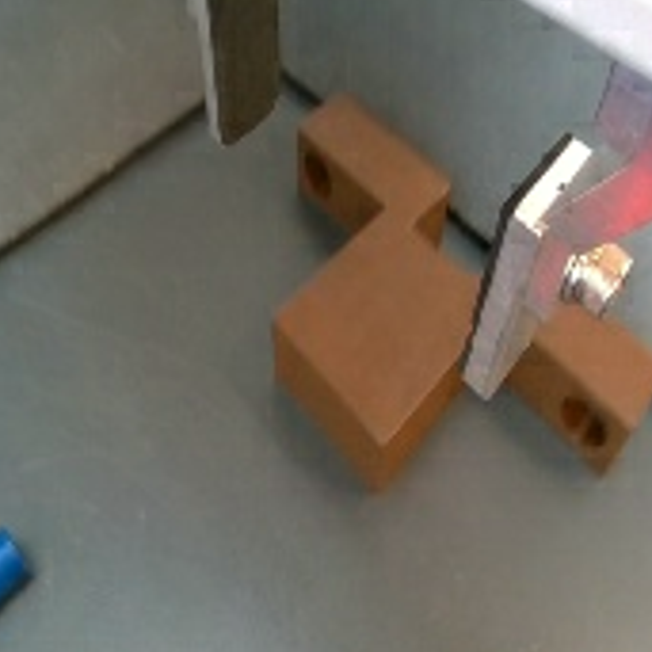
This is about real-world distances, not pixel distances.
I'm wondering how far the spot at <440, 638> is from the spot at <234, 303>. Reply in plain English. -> 5.5 inches
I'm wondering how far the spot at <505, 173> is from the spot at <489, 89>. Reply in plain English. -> 1.3 inches
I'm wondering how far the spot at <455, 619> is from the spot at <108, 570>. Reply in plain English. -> 5.0 inches
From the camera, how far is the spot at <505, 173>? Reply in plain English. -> The spot at <505, 173> sits about 11.4 inches away.
